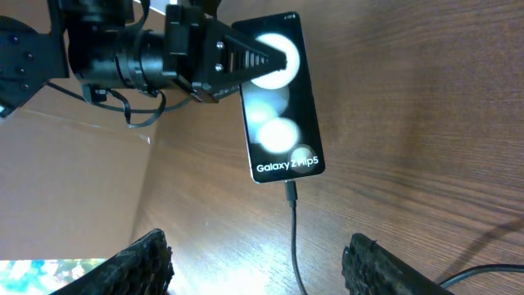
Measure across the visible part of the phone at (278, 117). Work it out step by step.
Real size ≈ 16.3 cm
Opposite edges: (262, 17), (289, 179)
Size in pixels = sqrt((289 - 262)^2 + (179 - 17)^2) = 164 px
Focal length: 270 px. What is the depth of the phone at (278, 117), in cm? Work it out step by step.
Distance = focal length * real size / size in pixels = 270 * 16.3 / 164 = 26.8 cm
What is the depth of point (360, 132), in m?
0.294
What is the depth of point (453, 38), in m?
0.240
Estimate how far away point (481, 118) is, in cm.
21.1
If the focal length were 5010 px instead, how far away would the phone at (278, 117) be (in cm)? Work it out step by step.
Distance = focal length * real size / size in pixels = 5010 * 16.3 / 164 = 497.9 cm
